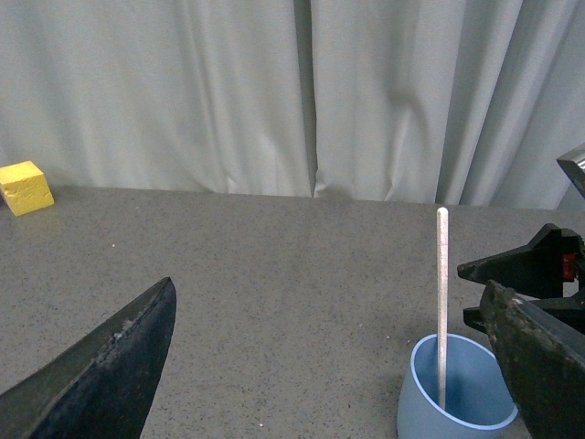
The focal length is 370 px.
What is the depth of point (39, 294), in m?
0.451
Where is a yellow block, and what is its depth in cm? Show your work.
Location: (25, 188)
Endpoints: (16, 164), (32, 212)
Apparent size = √((32 - 16)² + (212 - 164)²) = 51 px
Real size ≈ 8.2 cm
Distance from the camera = focal length · real size / apparent size = 370 · 8.2 / 51 = 59.5 cm
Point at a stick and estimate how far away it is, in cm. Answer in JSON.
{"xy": [443, 303], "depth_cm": 28.2}
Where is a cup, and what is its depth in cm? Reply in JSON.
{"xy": [456, 398], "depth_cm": 33.0}
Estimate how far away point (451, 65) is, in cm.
55.0
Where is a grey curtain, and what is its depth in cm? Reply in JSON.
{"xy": [293, 91], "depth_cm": 57.2}
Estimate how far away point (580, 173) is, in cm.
25.3
